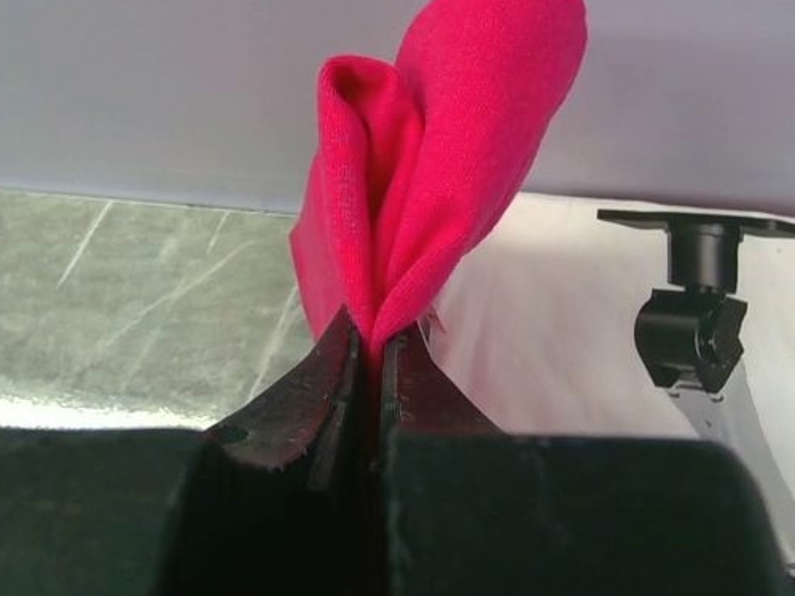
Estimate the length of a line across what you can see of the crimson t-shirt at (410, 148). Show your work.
True size ≈ 4.9 cm
Opposite edges: (318, 101), (512, 200)
Size in pixels = √((512 − 318)² + (200 − 101)²) = 218 px
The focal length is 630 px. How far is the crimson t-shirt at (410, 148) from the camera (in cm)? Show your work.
Depth = focal length × true size / size in pixels = 630 × 4.9 / 218 = 14.2 cm
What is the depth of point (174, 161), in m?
0.367
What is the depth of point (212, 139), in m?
0.332
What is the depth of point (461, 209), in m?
0.129
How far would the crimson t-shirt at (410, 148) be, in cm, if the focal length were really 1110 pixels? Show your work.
Depth = focal length × true size / size in pixels = 1110 × 4.9 / 218 = 24.9 cm
